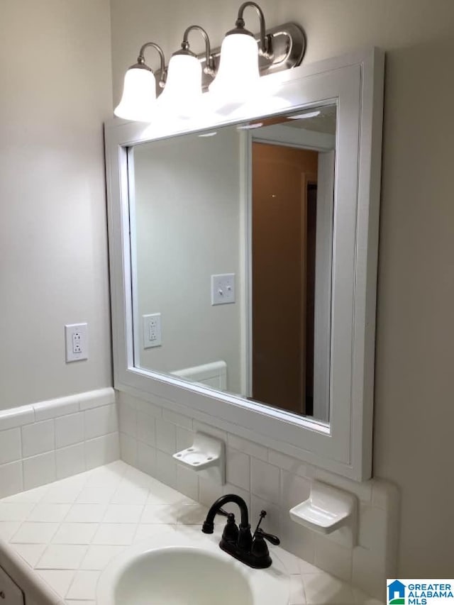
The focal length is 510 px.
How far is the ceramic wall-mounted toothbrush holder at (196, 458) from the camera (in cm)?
137.4
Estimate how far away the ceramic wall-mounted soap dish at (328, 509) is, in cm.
109.5
